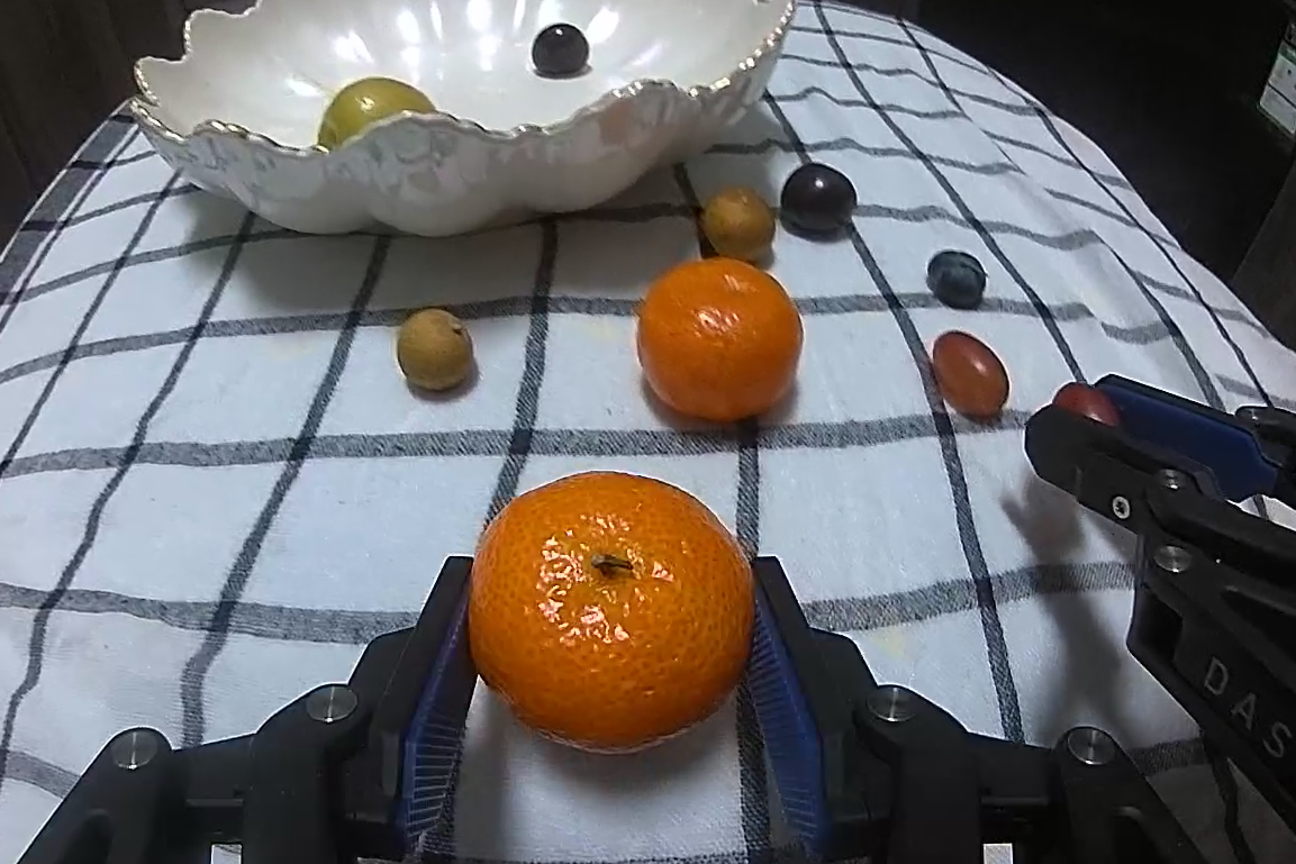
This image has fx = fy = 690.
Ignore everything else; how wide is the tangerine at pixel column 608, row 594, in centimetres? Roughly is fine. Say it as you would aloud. four centimetres
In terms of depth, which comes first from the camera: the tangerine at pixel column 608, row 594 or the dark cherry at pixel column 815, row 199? the tangerine
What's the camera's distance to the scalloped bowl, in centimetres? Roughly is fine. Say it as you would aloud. thirty-one centimetres
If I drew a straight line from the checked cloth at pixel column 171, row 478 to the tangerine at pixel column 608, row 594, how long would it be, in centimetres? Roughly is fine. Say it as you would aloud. fifteen centimetres
